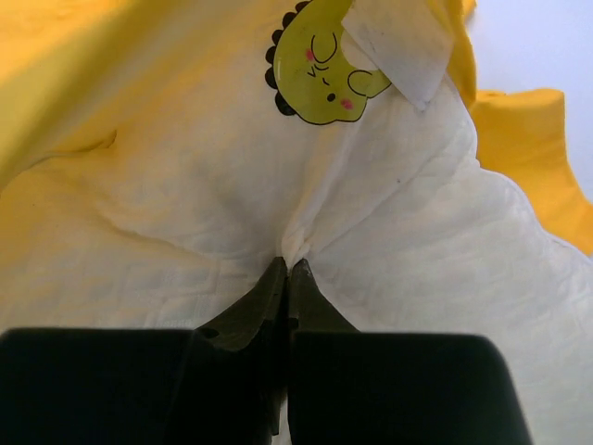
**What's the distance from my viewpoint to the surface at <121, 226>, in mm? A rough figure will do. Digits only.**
153

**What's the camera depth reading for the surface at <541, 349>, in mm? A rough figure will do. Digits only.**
158

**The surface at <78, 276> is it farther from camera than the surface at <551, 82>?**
no

